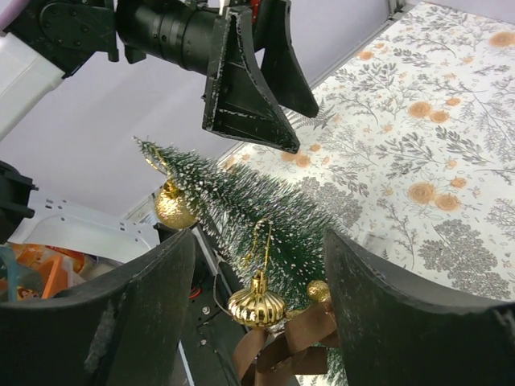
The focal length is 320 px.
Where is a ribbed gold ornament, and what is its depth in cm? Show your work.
Pixel: (256, 307)
Edge pixels: (244, 289), (275, 323)
Apparent span = sqrt((275 - 244)^2 + (323 - 289)^2) = 46 px
Physical span ≈ 3.1 cm
Depth = focal length * physical span / apparent span = 320 * 3.1 / 46 = 21.6 cm
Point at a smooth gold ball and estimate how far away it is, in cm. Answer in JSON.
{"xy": [319, 293], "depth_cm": 20.6}
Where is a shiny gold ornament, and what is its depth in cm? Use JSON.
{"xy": [172, 212], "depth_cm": 24.0}
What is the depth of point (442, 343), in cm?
5.3
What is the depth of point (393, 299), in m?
0.071
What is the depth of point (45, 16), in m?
0.246
